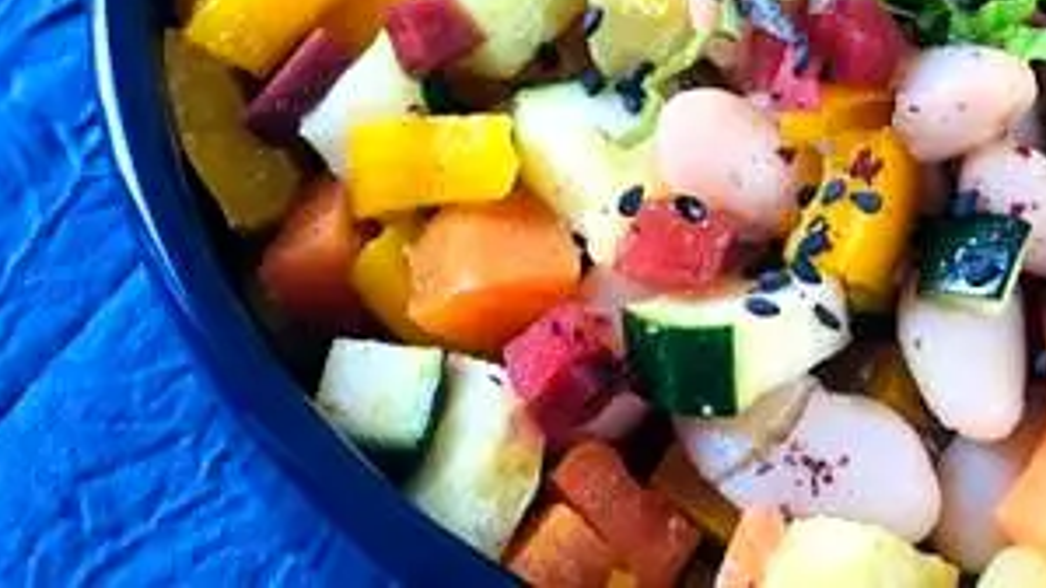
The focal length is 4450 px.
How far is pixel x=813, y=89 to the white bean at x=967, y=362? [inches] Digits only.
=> 1.3
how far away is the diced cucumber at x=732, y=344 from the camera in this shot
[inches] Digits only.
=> 18.4
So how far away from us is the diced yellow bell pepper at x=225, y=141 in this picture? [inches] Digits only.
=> 19.9
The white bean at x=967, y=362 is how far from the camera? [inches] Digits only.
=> 18.6
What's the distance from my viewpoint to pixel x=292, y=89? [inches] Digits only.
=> 19.9
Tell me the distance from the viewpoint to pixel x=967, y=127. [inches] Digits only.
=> 18.7
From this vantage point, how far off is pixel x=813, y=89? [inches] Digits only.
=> 19.0
